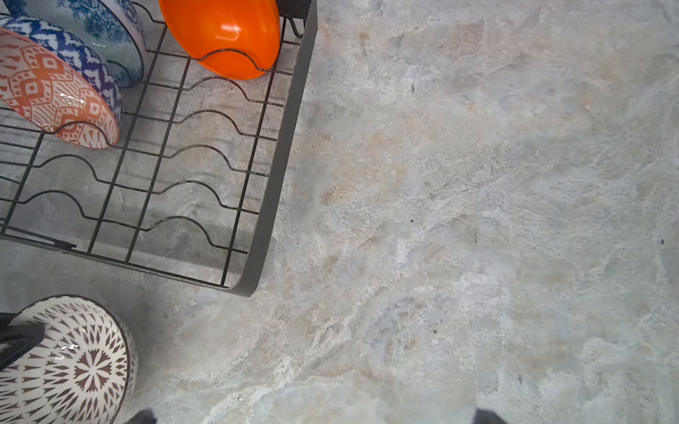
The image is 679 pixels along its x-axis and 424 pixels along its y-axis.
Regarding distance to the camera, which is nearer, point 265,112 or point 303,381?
point 303,381

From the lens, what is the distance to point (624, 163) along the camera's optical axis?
13.78 inches

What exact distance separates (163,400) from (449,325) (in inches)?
10.30

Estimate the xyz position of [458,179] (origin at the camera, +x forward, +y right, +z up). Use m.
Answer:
(0.341, 0.115, 0.028)

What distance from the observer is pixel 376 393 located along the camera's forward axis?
0.279 m

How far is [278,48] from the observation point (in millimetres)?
323

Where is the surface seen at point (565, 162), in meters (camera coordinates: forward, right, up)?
(0.349, 0.221, 0.043)

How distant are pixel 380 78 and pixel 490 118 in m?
0.121

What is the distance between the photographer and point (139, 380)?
27.5cm

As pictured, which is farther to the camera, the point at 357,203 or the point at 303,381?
the point at 357,203

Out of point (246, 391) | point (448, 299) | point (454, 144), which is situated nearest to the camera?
point (246, 391)

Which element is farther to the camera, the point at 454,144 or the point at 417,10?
the point at 417,10

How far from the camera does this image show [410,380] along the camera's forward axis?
0.283 metres

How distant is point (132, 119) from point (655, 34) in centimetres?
55.7

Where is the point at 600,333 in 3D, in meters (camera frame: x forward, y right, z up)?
(0.301, 0.227, -0.101)

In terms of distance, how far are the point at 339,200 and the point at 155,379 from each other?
0.752 ft

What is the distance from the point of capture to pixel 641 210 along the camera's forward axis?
336mm

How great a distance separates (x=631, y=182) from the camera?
344 mm

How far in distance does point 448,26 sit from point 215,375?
418 millimetres

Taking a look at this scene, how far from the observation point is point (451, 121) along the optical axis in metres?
0.360

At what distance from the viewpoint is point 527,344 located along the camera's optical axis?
296 millimetres

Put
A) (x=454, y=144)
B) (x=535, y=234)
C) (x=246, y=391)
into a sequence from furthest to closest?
(x=454, y=144) → (x=535, y=234) → (x=246, y=391)

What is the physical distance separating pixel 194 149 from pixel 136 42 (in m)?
0.098
